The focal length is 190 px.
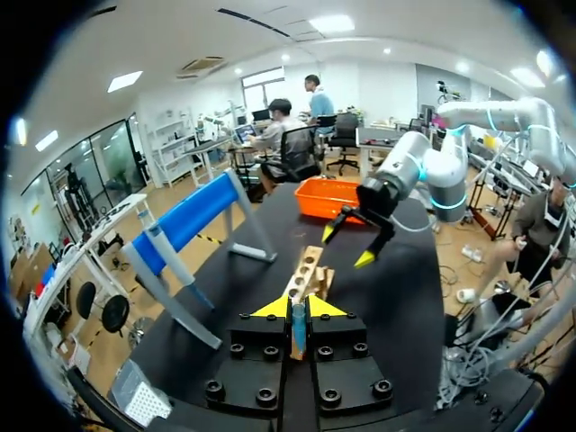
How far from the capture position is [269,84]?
4.630 m

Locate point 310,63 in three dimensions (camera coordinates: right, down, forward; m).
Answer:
(0.362, -4.429, 3.821)

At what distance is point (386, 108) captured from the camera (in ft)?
12.632

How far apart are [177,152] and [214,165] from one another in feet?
3.383

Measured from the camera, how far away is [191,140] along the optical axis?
399.8cm

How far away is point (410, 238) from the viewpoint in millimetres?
553

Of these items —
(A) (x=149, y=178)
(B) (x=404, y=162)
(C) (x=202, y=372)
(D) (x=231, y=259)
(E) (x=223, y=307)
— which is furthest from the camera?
(A) (x=149, y=178)

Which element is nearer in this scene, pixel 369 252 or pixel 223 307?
pixel 369 252

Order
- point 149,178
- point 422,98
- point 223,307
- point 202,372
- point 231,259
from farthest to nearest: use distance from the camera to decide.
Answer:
point 149,178 → point 422,98 → point 231,259 → point 223,307 → point 202,372

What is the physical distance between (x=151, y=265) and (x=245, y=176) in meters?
2.458

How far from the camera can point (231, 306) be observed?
1.380 feet

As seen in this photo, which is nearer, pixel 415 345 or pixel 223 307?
pixel 415 345

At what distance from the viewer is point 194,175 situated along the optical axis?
308.1 cm

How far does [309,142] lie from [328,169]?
1.352 meters

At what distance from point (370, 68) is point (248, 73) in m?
3.512

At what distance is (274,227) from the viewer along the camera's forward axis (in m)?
0.670

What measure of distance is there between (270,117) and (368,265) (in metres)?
5.929

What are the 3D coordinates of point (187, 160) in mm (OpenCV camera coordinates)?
(-2684, -1580, 3918)

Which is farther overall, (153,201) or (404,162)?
(153,201)

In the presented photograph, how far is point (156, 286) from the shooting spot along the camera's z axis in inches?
9.29

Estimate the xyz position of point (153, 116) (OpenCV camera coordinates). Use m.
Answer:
(-3.297, -2.490, 2.887)

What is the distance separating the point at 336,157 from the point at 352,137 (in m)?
0.659

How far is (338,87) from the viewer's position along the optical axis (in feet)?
12.985
